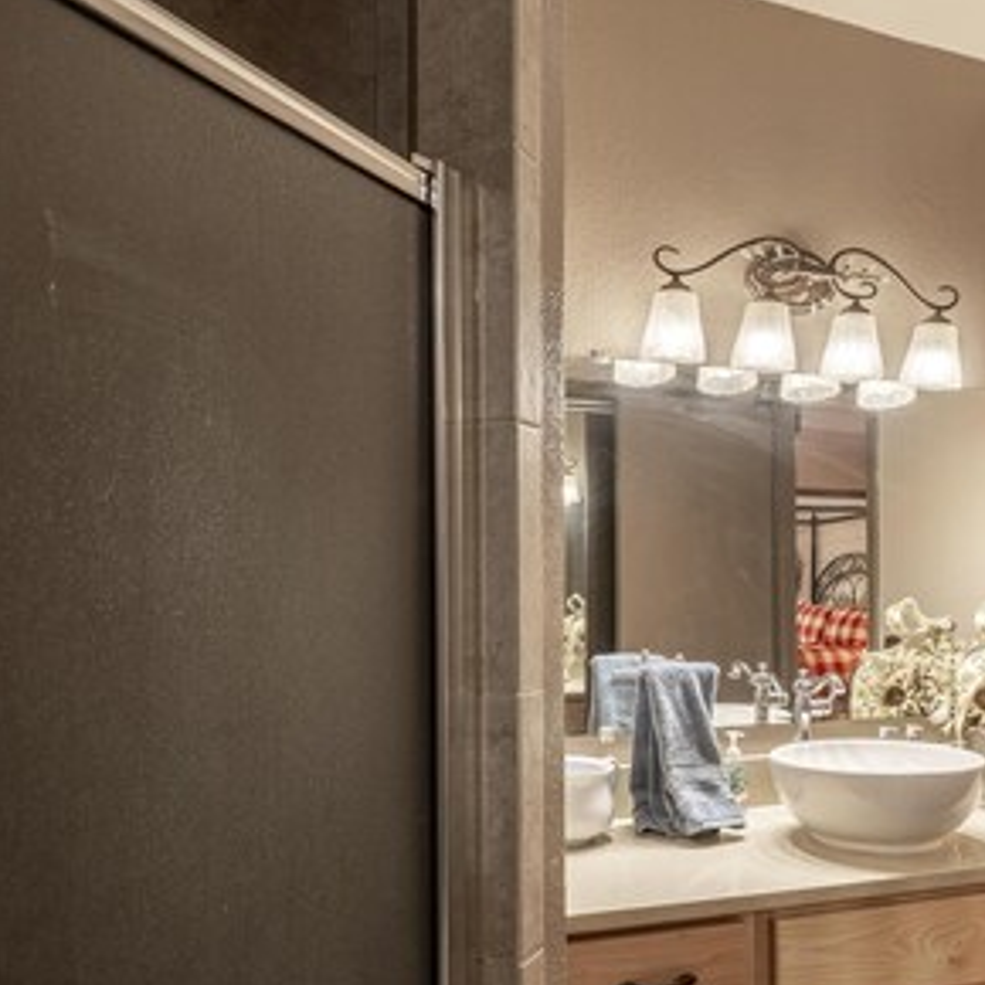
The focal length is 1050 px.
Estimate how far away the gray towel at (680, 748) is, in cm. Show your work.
Opposite edges: (663, 658), (692, 839)
True span ≈ 34.9 cm
Span in pixels = √((692 - 663)² + (839 - 658)²) = 183 px
Distance from the camera = focal length · true span / span in pixels = 1050 · 34.9 / 183 = 200.2 cm
